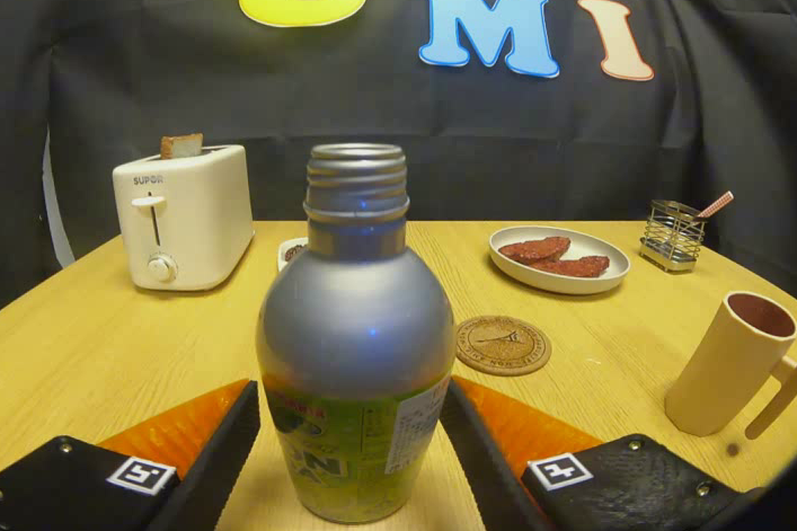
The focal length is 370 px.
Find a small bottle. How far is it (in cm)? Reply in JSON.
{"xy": [356, 318], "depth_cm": 8.8}
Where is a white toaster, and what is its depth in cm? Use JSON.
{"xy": [182, 196], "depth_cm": 30.8}
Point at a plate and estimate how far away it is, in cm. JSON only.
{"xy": [587, 245], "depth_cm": 44.7}
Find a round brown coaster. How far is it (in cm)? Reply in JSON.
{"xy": [502, 346], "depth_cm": 25.2}
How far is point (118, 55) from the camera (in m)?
0.553
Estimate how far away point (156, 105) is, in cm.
60.0
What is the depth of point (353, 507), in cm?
11.2
